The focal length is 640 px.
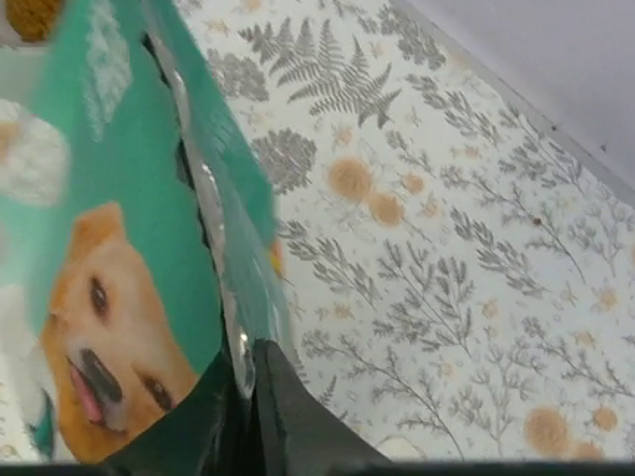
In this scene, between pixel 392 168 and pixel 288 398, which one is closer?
pixel 288 398

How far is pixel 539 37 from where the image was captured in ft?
2.00

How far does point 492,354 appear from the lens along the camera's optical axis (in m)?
0.54

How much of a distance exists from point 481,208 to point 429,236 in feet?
0.20

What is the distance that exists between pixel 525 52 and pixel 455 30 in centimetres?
7.0

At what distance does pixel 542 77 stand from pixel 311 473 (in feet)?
2.06

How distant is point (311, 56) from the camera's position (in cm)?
59.8

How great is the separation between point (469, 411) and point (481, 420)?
0.01 m

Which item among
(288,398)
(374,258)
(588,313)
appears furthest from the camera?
(588,313)

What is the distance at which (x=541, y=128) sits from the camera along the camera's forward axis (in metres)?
0.64

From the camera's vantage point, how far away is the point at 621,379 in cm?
56.3

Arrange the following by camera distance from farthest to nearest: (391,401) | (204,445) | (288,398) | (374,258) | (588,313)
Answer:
(588,313), (374,258), (391,401), (288,398), (204,445)

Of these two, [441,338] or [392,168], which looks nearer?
[441,338]

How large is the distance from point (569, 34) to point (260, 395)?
571mm

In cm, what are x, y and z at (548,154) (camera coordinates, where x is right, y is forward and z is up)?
(21.6, 62.9, 7.8)

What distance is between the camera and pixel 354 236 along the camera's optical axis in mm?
545

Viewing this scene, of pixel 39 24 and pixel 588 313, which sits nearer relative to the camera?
pixel 39 24

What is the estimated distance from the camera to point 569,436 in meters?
0.53

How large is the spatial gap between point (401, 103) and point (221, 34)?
0.577ft

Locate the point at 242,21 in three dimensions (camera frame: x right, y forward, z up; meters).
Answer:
(-0.071, 0.593, 0.199)

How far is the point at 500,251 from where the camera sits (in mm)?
577

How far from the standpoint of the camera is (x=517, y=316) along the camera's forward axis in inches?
21.98

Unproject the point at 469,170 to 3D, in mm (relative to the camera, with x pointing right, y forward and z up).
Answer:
(135, 598, 60)
